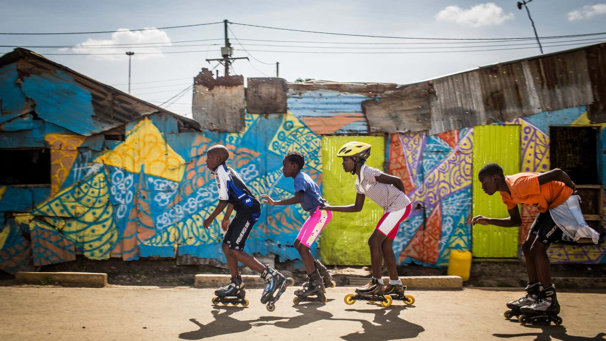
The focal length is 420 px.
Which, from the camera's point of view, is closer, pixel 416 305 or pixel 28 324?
pixel 28 324

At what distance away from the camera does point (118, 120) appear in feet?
24.0

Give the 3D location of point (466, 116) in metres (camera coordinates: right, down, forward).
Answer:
(2.88, -0.95, 7.50)

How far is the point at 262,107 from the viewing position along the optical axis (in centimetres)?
741

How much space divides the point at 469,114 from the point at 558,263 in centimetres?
306

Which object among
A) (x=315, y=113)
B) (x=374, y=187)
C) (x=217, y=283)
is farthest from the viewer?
(x=315, y=113)

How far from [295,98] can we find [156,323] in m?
4.40

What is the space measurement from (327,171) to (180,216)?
8.78 ft

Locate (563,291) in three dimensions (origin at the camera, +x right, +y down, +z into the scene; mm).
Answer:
(3931, 1827, 6414)

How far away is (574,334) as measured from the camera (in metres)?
4.11

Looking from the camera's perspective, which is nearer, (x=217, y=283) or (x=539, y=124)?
(x=217, y=283)

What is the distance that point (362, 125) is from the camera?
746 centimetres

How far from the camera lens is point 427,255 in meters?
7.46

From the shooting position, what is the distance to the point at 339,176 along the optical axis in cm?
745

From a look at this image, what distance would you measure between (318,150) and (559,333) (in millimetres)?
4414

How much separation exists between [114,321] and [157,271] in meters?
2.93

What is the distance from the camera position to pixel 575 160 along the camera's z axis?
805 centimetres

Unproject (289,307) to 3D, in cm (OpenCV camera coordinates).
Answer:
(-16, 164, 509)

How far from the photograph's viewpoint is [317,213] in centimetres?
532

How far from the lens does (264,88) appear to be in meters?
7.39

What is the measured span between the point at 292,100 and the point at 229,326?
4.24 m

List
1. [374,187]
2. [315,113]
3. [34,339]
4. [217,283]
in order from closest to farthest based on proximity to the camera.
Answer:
[34,339] → [374,187] → [217,283] → [315,113]

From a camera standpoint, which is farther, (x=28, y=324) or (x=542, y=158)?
(x=542, y=158)
